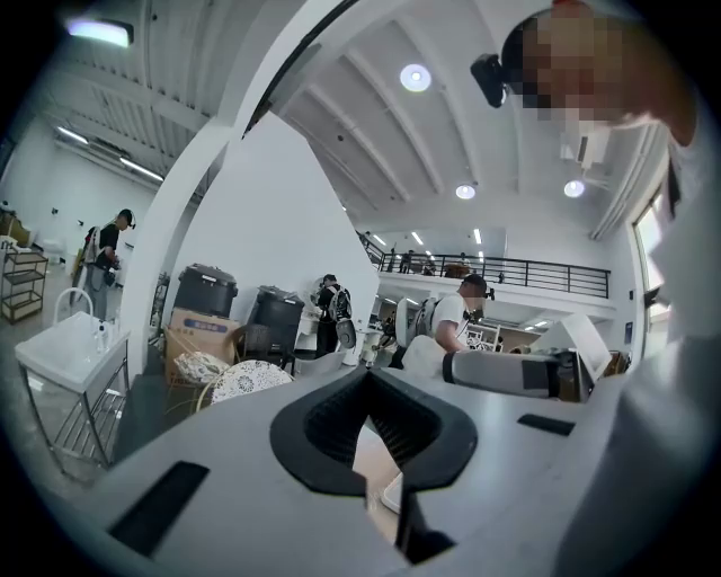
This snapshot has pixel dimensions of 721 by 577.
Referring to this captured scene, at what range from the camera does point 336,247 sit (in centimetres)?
318.6

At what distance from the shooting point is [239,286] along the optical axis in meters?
2.033

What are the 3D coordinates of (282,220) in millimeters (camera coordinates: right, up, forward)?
(-1224, 1009, 2352)

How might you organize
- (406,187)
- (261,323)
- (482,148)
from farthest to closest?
(406,187), (482,148), (261,323)

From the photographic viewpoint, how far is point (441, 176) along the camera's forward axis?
5.093 metres

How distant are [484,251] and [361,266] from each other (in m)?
6.463

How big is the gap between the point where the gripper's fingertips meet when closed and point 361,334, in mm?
3453

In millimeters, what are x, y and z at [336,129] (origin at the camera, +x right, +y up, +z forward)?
(-821, 4881, 4118)

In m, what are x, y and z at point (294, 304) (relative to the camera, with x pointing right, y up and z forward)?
(-0.805, -0.216, 1.924)

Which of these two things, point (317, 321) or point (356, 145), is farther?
point (356, 145)

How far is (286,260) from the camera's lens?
249.7 centimetres

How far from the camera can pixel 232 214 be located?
1833 mm

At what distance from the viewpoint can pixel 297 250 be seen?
2.621 metres

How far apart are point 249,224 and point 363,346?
3142 mm

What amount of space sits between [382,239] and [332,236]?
5.683 m

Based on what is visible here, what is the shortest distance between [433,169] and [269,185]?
5.227 metres

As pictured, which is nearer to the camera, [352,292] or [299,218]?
[299,218]

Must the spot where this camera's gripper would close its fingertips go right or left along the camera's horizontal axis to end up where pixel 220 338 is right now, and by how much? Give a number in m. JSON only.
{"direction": "left", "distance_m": 1.281}

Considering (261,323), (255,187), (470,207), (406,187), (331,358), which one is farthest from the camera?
(406,187)

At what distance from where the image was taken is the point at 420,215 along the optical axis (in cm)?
644.2

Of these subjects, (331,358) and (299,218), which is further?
(299,218)

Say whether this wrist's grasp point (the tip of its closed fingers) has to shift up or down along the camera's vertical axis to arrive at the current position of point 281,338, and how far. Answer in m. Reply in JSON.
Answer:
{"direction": "down", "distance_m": 0.550}

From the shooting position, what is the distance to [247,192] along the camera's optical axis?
75.08 inches

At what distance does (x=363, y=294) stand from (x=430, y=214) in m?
4.651

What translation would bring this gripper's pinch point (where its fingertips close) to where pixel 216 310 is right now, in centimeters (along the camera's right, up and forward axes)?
(-138.5, -17.2, 120.2)

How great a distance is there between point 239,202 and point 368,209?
6658 millimetres

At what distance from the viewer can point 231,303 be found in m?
1.514
